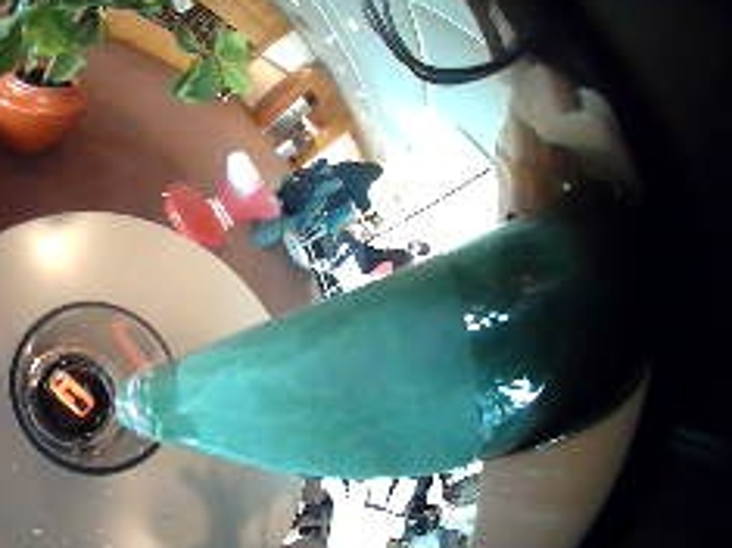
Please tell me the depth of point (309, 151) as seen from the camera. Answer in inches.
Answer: 238.2 inches
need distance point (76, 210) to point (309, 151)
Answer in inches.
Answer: 244.6 inches
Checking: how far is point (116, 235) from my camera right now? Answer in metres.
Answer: 0.283 metres
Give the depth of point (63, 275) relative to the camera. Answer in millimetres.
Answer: 152 millimetres
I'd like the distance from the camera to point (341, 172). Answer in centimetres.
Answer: 234.6 centimetres
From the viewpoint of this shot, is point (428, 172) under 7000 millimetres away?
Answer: Yes
